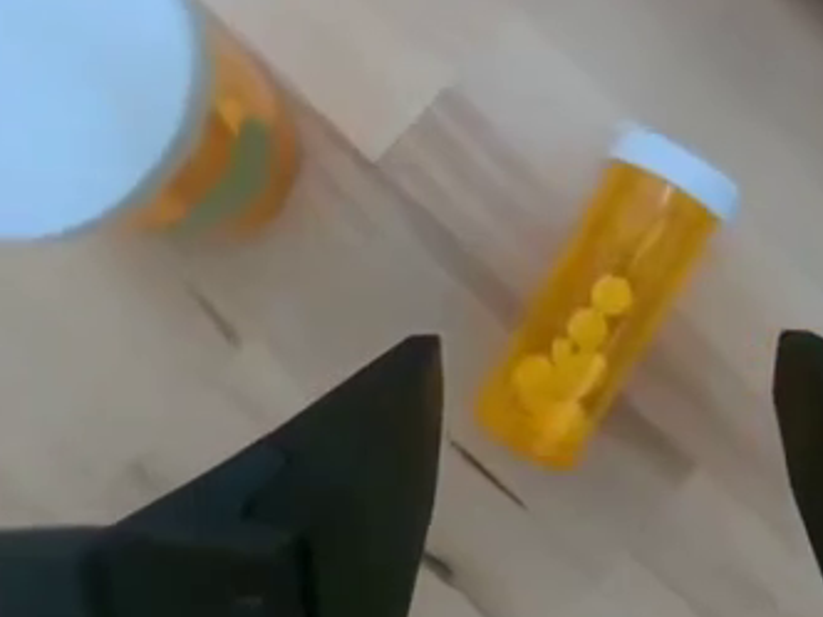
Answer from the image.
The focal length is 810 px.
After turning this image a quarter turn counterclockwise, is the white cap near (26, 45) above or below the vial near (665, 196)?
below

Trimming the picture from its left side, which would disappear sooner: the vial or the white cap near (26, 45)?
the white cap

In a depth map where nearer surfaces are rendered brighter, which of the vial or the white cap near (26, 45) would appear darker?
the vial

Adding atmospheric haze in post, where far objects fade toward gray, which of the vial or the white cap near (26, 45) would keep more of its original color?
the white cap

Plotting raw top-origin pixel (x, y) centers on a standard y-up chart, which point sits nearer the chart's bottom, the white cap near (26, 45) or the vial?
the white cap

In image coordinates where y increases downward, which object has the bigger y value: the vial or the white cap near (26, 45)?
the vial

